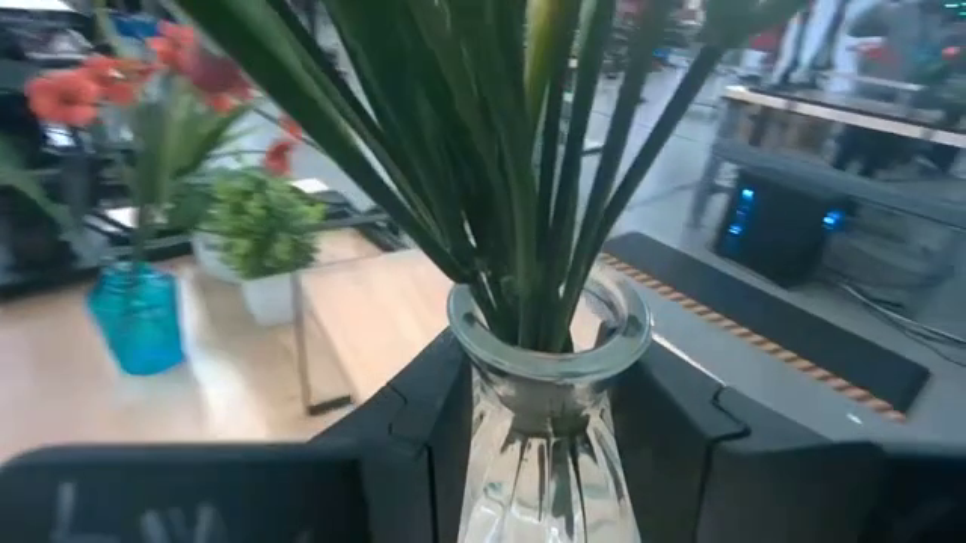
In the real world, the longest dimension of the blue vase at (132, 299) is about 4.0in.
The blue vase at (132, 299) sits 16.6in from the camera.
